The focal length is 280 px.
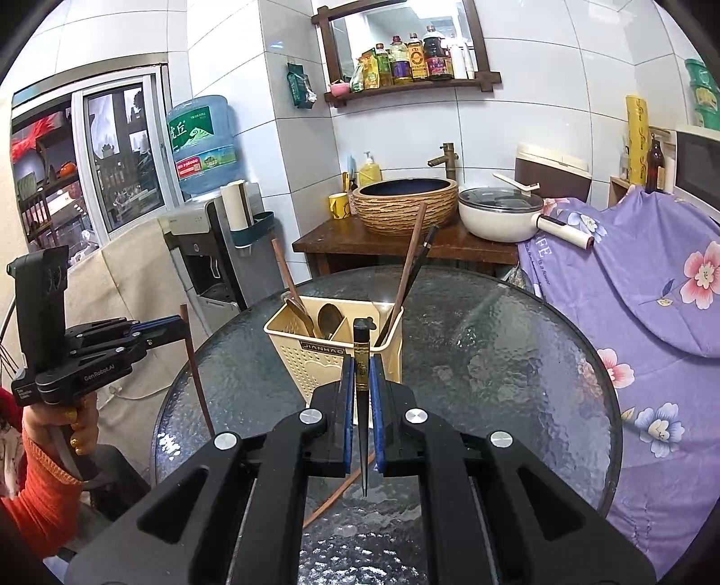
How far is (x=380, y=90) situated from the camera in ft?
3.015

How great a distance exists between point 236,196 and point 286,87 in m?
0.497

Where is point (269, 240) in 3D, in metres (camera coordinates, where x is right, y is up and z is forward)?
(-0.385, 0.213, 1.138)

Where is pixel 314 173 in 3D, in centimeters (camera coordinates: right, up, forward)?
(-19.1, 50.1, 110.8)

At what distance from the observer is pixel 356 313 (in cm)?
32.0

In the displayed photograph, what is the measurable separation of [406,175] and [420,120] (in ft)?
0.875

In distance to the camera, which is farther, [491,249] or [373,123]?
[373,123]

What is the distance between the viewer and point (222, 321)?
115.0 cm

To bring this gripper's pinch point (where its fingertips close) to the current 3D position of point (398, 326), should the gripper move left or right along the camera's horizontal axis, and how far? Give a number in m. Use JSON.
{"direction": "right", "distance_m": 0.038}

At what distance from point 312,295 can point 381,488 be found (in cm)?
47.6

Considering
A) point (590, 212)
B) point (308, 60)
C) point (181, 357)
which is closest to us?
point (590, 212)

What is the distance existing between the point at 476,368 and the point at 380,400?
0.353 meters

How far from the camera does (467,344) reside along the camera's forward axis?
43.7 centimetres

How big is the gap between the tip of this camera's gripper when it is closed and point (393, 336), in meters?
0.133

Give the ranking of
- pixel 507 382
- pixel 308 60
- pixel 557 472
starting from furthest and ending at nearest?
1. pixel 308 60
2. pixel 507 382
3. pixel 557 472

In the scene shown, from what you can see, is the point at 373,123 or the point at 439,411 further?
the point at 373,123

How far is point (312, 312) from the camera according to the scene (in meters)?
0.343

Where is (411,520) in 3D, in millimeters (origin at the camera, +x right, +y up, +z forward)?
(55, -244, 215)

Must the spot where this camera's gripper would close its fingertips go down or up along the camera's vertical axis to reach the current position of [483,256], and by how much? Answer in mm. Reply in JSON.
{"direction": "up", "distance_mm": 136}

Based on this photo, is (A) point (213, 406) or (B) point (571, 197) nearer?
(A) point (213, 406)

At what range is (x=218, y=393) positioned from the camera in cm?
41.6

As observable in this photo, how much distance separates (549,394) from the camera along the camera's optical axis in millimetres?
310

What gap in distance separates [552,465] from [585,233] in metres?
0.585

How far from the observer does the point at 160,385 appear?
3.192 ft

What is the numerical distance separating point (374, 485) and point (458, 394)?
172mm

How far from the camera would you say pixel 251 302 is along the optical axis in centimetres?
108.4

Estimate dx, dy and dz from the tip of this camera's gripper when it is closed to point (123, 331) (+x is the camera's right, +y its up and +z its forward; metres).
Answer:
(-0.206, 0.001, 0.044)
